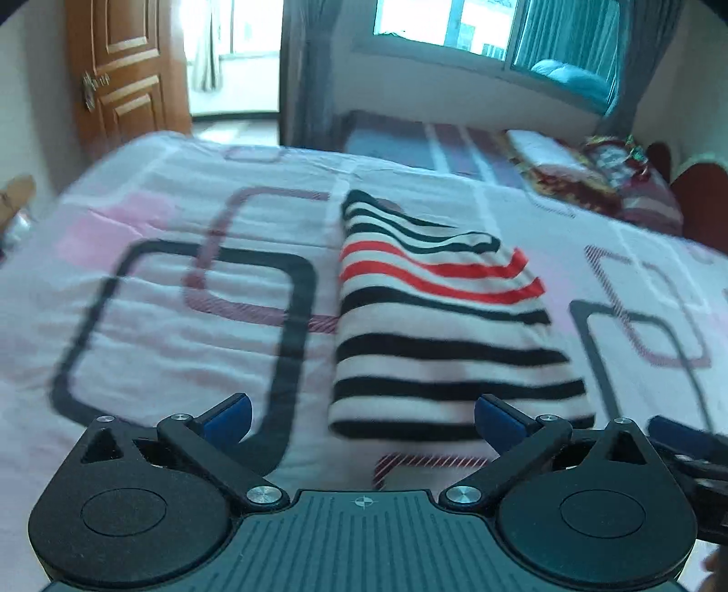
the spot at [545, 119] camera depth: 63in
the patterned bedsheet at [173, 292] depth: 11in
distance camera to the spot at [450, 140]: 60in
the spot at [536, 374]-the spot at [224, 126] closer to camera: the spot at [536, 374]
